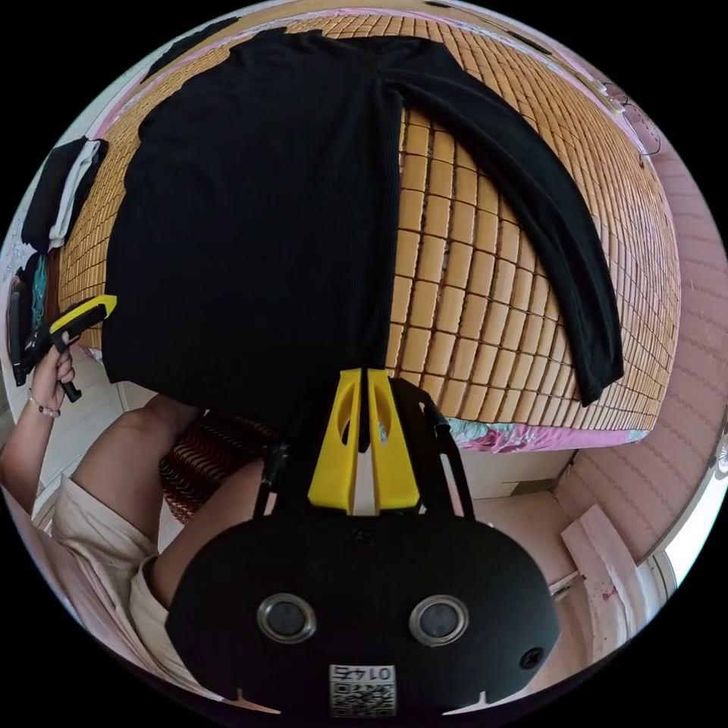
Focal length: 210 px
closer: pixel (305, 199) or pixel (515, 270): pixel (305, 199)
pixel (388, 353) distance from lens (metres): 0.20
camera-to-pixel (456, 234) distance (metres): 0.16
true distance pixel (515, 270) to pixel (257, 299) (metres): 0.25
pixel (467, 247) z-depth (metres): 0.16
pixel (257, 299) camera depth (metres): 0.17
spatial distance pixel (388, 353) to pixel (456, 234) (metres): 0.13
